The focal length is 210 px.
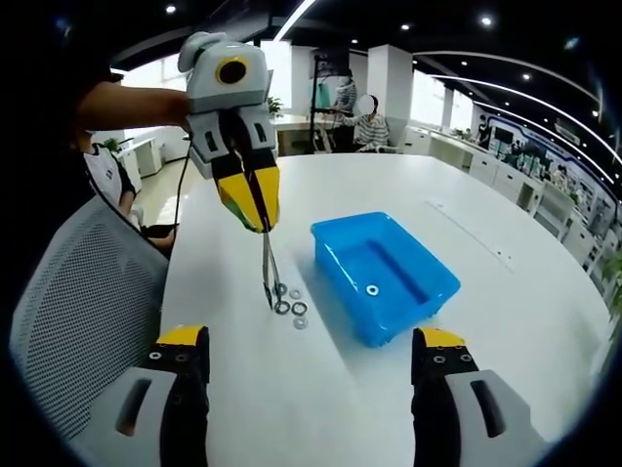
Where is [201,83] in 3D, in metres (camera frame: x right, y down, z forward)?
(-0.092, -0.126, 0.121)

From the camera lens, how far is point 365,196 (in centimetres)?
46.9

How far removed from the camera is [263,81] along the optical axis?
0.150 metres

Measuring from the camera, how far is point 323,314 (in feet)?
0.716

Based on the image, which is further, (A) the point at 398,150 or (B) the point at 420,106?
(B) the point at 420,106

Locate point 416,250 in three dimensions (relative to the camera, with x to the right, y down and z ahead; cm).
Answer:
(13.7, 2.2, 24.4)

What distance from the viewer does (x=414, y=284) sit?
0.802 ft

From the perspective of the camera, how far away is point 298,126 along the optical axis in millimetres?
1972

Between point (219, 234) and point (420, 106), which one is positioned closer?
point (219, 234)

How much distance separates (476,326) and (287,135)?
3.085 meters

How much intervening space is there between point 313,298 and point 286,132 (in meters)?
2.990

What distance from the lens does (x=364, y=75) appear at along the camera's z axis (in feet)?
11.536

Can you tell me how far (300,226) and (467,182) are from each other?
793 millimetres

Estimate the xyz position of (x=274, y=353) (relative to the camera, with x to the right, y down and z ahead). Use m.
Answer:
(-0.036, 0.118, 0.177)

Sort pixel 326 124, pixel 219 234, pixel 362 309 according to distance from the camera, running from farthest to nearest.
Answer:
1. pixel 326 124
2. pixel 219 234
3. pixel 362 309

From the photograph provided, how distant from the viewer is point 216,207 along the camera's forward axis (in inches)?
16.22

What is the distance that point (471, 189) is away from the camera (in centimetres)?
62.1

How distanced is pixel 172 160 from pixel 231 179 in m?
4.708

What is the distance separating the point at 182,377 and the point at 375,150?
2374 millimetres

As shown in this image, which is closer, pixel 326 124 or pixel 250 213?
pixel 250 213

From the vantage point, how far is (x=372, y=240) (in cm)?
31.8

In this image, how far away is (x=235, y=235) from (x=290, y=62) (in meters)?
4.469

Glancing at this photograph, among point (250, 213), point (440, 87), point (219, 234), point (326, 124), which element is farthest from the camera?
point (440, 87)
